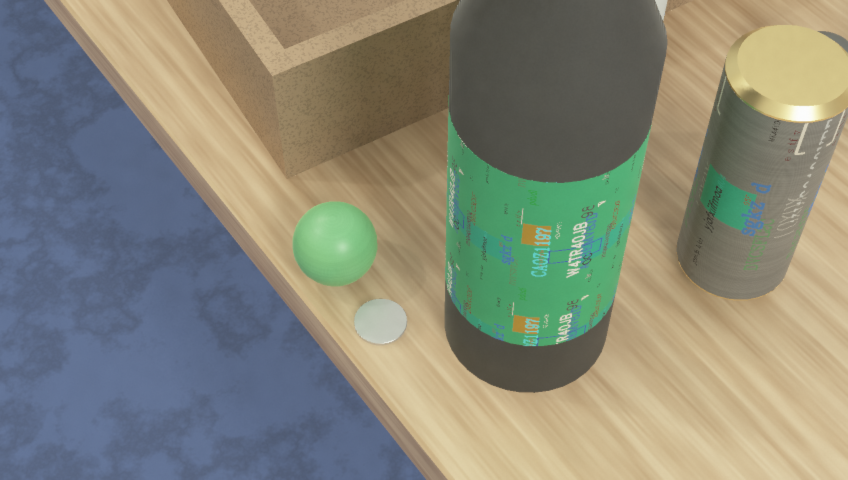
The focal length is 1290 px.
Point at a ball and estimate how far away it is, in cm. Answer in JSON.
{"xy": [334, 243], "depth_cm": 58.3}
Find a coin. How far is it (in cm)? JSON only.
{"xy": [380, 322], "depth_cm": 59.8}
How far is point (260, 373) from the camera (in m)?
1.519
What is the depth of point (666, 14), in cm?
72.1
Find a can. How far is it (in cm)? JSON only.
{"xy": [763, 159], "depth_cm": 52.2}
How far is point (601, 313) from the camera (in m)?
0.549
